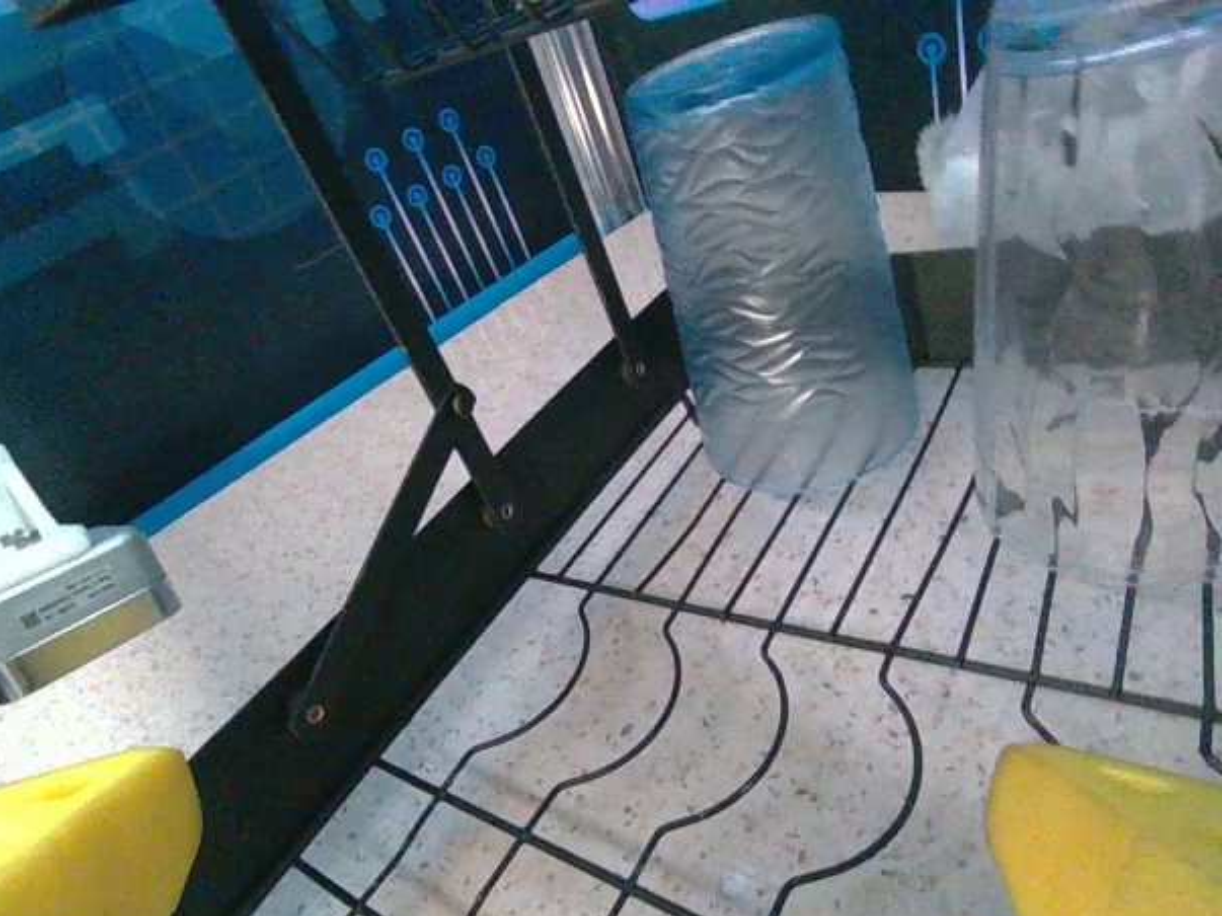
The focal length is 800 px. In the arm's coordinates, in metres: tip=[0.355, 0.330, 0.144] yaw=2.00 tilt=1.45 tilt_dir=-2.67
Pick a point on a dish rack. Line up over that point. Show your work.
Dish rack: at (580, 505)
Where the gripper would land: below the picture
Error right in the picture ≈ -0.035 m
Error up in the picture ≈ 0.210 m
Picture right, in the arm's axes = (cos(yaw), sin(yaw)) = (cos(2.00), sin(2.00)) = (-0.416, 0.909)
Picture up, in the arm's axes = (-sin(yaw), cos(yaw)) = (-0.909, -0.416)
Move = error right * picture right + error up * picture up = -0.035 * (-0.416, 0.909) + 0.210 * (-0.909, -0.416) = (-0.176, -0.119) m
Target = tip + move = (0.355, 0.330) + (-0.176, -0.119) = (0.179, 0.211) m
Length of the move = sqrt((-0.176)^2 + (-0.119)^2) = 0.212 m
Lined up before moving (within 0.02 m)? 0.212 >= 0.02, so no
